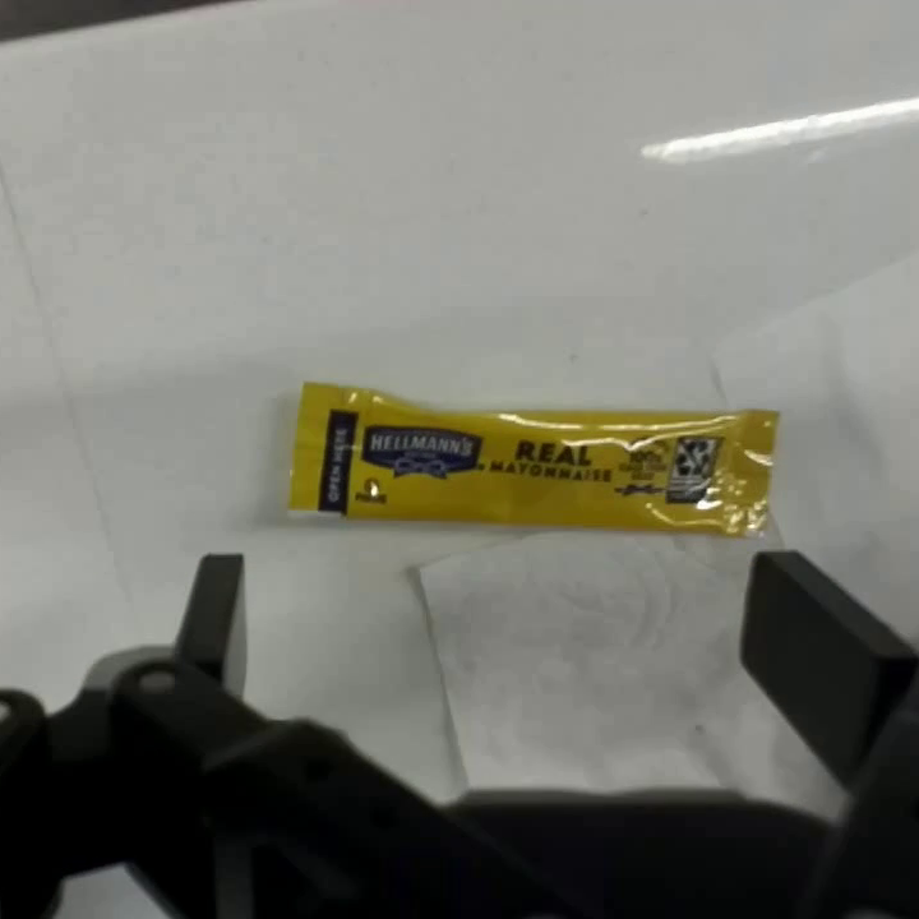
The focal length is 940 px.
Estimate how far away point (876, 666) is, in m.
0.12
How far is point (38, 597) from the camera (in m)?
0.21
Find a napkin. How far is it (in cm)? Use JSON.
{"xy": [573, 665], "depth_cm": 23.4}
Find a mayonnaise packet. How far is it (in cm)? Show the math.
Pixel: (535, 467)
Endpoints: (292, 448), (771, 477)
Size in pixels = √((771 - 292)² + (477 - 448)²) = 480 px
True size ≈ 10.9 cm
Depth = focal length × true size / size in pixels = 940 × 10.9 / 480 = 21.3 cm
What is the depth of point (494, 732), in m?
0.24
